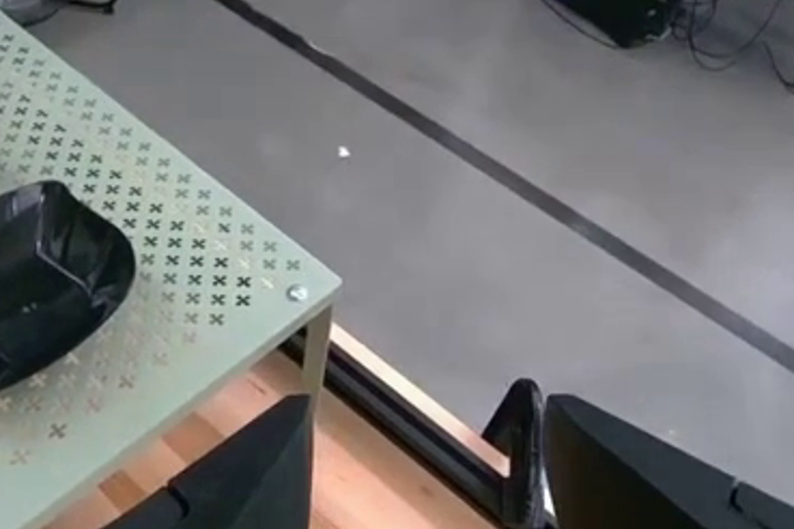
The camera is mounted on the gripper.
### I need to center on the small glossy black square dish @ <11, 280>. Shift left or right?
I'm going with left.

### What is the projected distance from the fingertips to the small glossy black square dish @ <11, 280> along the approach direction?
Still 18.4 cm.

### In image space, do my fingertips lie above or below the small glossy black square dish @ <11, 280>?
In the image, the fingertips are below the small glossy black square dish @ <11, 280>.

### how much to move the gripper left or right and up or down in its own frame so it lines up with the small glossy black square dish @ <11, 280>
Go 16.5 cm to the left and 4.0 cm down.

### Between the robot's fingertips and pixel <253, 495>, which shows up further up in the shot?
In the shot, the robot's fingertips appear further up.

